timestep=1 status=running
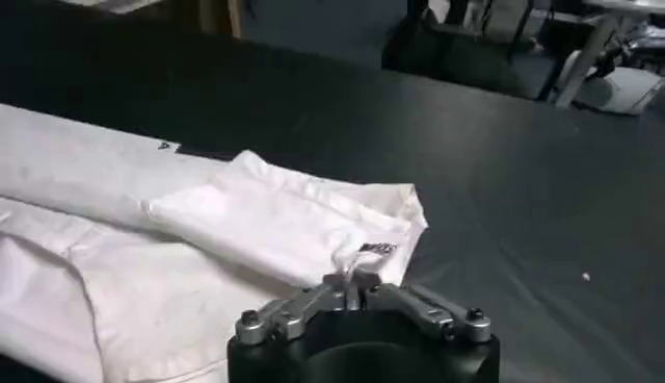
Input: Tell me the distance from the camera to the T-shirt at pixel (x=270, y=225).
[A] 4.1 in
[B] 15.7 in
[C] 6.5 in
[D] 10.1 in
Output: D
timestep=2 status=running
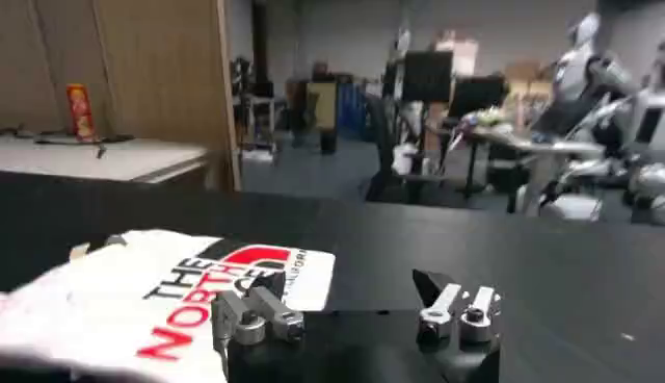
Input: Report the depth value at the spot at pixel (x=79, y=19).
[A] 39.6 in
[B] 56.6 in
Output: B
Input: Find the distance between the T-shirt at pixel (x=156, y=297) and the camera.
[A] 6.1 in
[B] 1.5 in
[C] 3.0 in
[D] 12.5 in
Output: D
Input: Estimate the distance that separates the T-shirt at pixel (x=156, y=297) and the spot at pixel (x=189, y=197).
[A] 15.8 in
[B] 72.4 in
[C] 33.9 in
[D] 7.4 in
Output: A
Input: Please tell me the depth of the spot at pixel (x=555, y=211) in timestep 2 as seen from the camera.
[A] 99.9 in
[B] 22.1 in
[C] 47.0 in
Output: A
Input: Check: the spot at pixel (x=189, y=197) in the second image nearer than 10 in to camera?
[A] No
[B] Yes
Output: A
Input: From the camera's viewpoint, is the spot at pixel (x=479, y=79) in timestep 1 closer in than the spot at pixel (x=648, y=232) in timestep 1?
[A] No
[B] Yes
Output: A
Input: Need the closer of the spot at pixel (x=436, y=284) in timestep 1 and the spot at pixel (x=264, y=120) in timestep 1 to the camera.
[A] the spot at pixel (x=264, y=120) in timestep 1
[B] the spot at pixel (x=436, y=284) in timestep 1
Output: B
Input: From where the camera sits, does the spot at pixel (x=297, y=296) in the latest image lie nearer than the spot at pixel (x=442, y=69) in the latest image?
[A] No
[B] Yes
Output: B
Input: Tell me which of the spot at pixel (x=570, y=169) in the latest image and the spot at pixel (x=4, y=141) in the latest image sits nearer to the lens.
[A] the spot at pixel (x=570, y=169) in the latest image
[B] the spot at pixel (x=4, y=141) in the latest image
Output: B
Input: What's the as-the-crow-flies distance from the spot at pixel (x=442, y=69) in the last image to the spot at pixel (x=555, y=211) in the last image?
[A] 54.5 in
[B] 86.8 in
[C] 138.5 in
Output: A
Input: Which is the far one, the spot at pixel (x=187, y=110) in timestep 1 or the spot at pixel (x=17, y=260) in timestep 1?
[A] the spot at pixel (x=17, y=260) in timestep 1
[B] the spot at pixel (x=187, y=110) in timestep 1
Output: B
